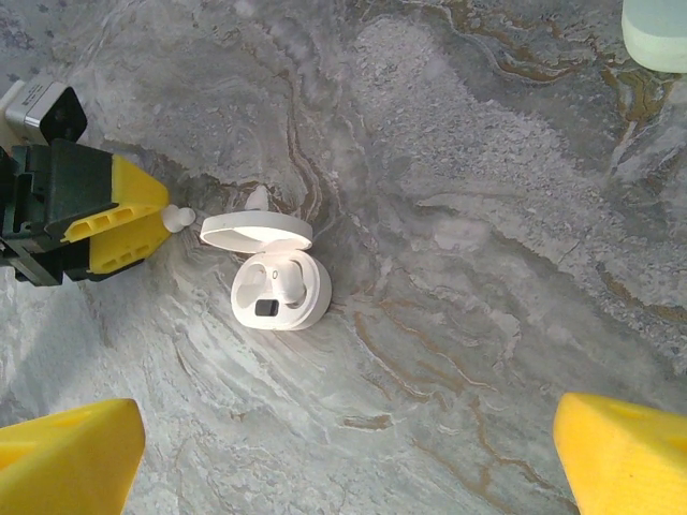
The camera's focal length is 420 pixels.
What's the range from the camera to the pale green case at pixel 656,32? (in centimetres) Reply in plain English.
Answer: 14.0 cm or so.
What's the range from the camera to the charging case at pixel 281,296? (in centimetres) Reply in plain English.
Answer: 20.2 cm or so.
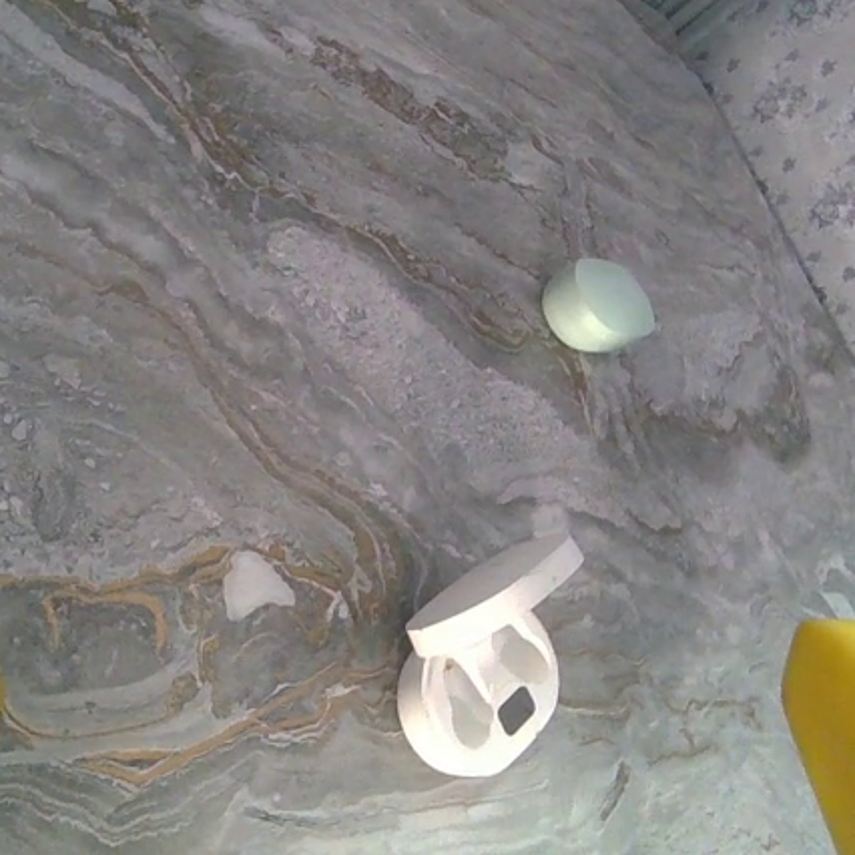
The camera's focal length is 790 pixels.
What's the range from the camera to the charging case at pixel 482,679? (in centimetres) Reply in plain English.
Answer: 22.3 cm or so.
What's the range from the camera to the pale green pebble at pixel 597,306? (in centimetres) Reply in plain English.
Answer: 34.8 cm or so.
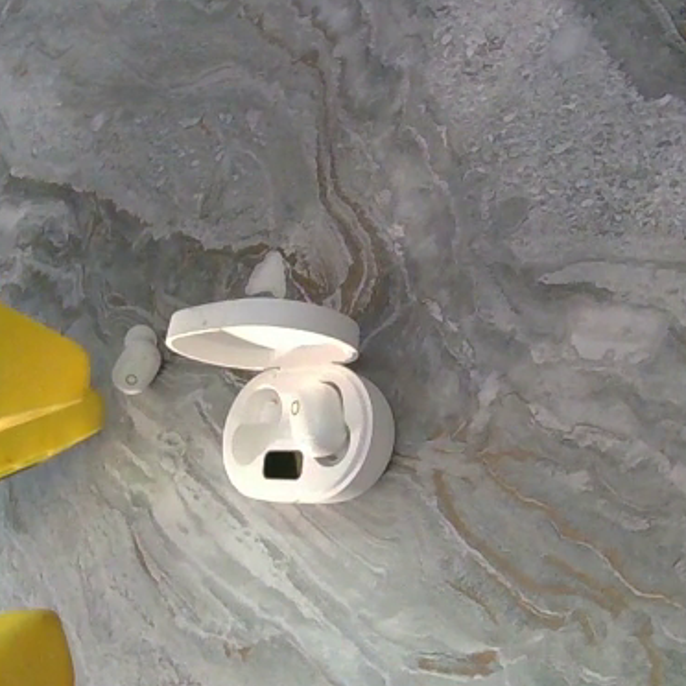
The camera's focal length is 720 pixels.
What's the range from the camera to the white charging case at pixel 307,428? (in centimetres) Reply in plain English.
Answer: 19.9 cm or so.
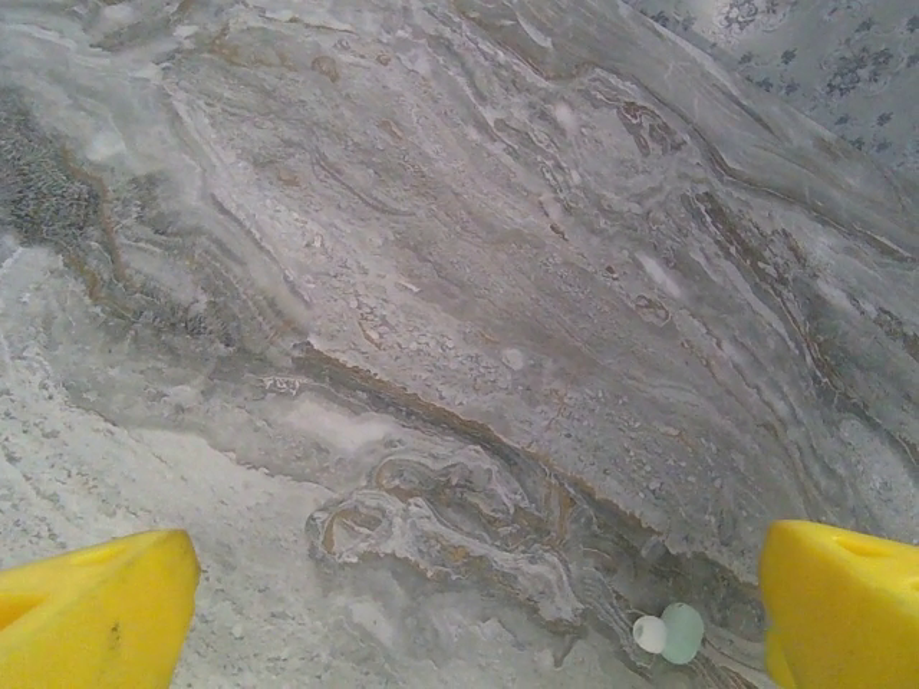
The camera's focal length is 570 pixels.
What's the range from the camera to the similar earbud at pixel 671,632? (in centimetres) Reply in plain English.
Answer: 21.8 cm or so.
